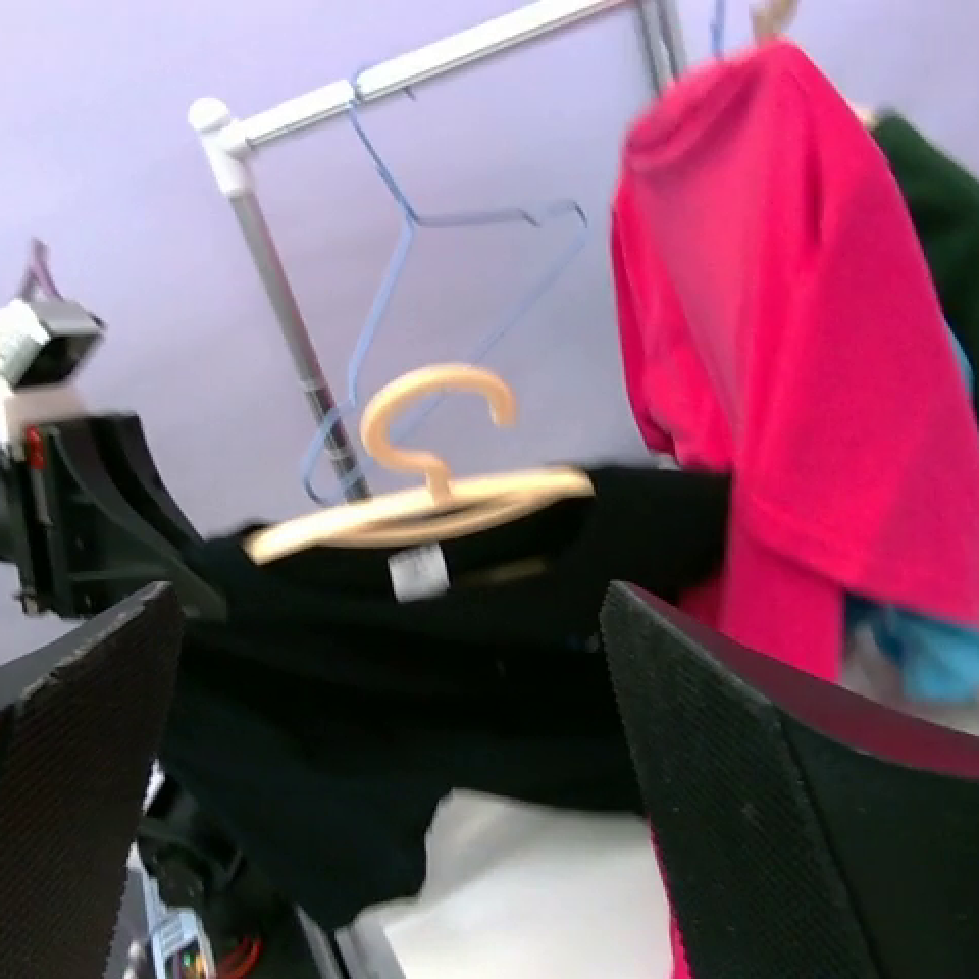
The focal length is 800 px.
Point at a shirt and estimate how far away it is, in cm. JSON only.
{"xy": [767, 264], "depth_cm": 37.7}
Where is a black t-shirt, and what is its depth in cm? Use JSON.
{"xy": [333, 708], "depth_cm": 48.1}
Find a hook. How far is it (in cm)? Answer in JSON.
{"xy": [441, 480], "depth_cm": 37.9}
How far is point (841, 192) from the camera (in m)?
0.35
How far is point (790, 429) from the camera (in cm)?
37.5
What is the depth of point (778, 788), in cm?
8.3
